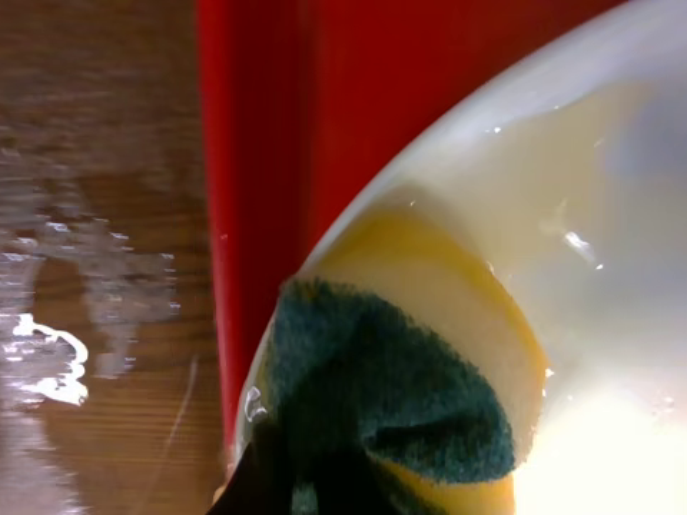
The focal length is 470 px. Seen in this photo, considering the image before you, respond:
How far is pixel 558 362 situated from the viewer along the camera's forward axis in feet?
0.336

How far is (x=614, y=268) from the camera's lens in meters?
0.094

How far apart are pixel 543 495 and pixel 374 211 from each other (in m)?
0.084

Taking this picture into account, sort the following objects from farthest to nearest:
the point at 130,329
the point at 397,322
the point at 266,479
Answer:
the point at 130,329 > the point at 397,322 > the point at 266,479

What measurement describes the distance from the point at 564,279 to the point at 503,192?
23mm

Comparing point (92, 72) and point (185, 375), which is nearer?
point (92, 72)

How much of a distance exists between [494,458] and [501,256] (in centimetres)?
4.0

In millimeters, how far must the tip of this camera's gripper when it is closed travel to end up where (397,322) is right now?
31

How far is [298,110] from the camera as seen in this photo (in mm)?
83

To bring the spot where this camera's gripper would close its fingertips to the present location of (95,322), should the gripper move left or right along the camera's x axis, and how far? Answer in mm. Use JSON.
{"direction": "left", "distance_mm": 49}

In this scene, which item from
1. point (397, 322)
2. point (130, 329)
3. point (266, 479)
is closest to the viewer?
point (266, 479)

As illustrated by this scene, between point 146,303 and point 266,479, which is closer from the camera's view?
point 266,479

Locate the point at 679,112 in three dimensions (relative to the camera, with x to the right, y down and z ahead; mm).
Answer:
(57, -25, 84)

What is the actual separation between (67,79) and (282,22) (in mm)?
42

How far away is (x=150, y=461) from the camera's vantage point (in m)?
0.119

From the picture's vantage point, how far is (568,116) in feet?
0.277

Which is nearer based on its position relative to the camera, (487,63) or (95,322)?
(487,63)

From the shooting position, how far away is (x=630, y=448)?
0.365ft

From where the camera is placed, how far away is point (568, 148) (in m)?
0.086

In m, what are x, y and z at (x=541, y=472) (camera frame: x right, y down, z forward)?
(0.047, 0.051, 0.114)

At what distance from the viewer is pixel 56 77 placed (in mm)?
82

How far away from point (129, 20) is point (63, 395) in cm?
8.8

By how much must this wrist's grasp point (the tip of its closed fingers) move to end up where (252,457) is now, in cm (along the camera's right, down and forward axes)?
(-0.6, -0.4, -2.6)

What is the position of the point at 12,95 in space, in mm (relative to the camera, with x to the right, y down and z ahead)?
(-63, -31, 83)

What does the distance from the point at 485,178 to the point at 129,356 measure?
0.088 metres

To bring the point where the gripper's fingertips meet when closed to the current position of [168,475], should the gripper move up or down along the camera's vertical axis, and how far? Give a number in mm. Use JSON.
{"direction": "down", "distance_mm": 25}

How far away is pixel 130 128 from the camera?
0.087m
